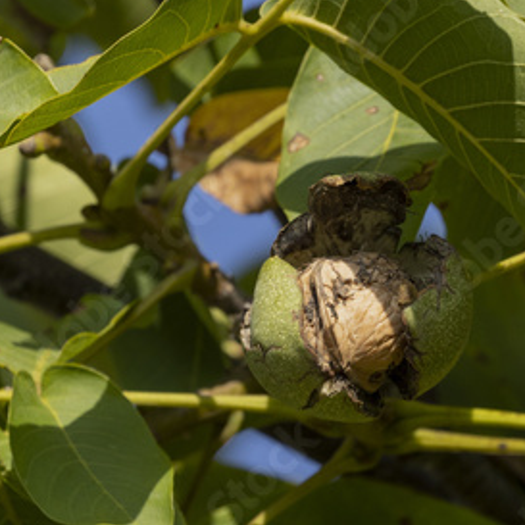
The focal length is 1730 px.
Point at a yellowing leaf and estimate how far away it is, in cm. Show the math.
Pixel: (249, 162)
Edges: (235, 93), (239, 212)
Size in the image = sqrt((239 - 235)**2 + (212 - 93)**2) = 119 px
Real size ~ 3.3 cm
Distance = focal length * real size / size in the image = 1730 * 3.3 / 119 = 48.0 cm
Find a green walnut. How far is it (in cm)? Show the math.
Pixel: (354, 304)
Edges: (318, 416), (395, 179)
Size in the image = sqrt((395 - 318)**2 + (416 - 179)**2) = 249 px
Real size ~ 4.9 cm
Distance = focal length * real size / size in the image = 1730 * 4.9 / 249 = 34.0 cm
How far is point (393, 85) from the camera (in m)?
0.37
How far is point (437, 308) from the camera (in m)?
0.34
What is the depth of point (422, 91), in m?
0.36
